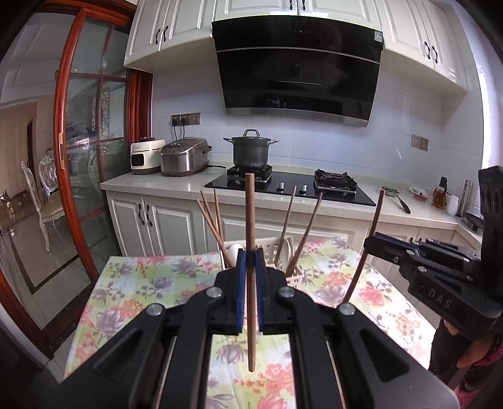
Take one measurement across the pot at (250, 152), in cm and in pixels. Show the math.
Physical span ≈ 24.7 cm
Edges: (233, 156), (277, 139)
Span in pixels = √((277 − 233)² + (156 − 139)²) = 47 px
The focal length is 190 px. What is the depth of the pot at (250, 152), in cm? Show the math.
Distance = focal length × physical span / span in pixels = 190 × 24.7 / 47 = 99.9 cm
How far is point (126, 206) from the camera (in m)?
0.998
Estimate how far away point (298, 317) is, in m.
0.062
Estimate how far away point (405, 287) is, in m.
0.773
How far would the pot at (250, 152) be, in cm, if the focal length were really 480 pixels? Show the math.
Distance = focal length × physical span / span in pixels = 480 × 24.7 / 47 = 252.3 cm
